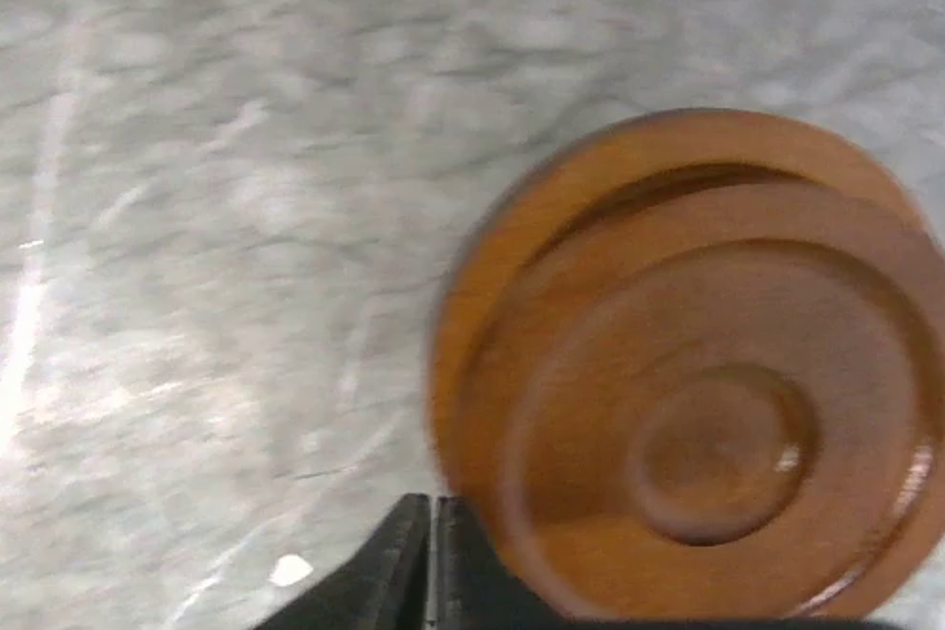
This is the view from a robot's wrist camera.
Verify: TCP axis passes within 2 centimeters of the brown wooden coaster @ (714, 372). (Y/N) Answer: N
Would moving the gripper 4.8 centimeters in its pointing direction leave it still before the brown wooden coaster @ (714, 372)? (Y/N) Answer: N
